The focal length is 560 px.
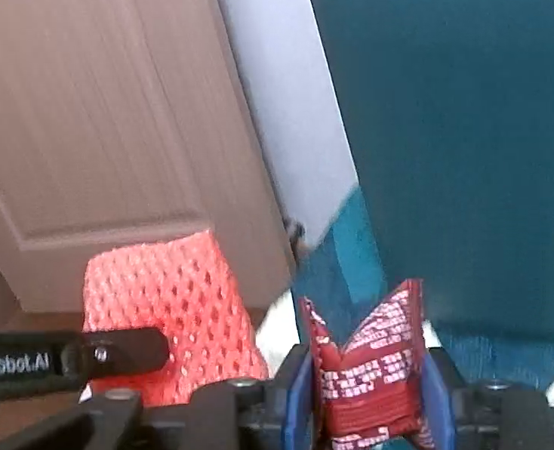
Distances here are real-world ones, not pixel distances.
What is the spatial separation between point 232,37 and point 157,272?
0.774 meters

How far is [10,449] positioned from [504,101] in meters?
0.299

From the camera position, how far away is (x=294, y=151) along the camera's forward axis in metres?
1.011

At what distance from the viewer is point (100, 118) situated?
96.0 cm

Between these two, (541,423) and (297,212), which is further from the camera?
(297,212)

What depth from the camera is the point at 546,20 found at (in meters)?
0.253

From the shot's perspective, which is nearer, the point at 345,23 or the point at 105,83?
the point at 345,23

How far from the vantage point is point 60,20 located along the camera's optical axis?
862 mm

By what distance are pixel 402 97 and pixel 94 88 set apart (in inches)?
28.85

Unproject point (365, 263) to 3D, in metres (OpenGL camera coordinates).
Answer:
(0.087, -0.039, -0.550)

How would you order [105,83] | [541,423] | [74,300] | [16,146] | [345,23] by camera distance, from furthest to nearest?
[74,300], [16,146], [105,83], [345,23], [541,423]

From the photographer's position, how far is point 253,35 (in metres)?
0.906

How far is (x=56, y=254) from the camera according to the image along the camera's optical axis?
1197mm

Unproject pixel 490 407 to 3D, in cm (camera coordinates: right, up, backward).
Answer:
(3.7, -3.3, -9.1)

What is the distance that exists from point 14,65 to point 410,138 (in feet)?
2.820

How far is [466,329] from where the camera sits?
0.434m

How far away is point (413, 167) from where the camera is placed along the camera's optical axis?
0.362 m

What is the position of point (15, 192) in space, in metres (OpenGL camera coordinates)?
(-0.572, 0.068, -1.124)

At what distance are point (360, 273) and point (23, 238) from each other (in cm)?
94.2

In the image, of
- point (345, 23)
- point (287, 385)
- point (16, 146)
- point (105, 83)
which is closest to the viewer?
point (287, 385)

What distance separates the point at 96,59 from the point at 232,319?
79.0 centimetres

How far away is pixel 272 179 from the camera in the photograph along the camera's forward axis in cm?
107.9

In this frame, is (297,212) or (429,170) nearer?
(429,170)
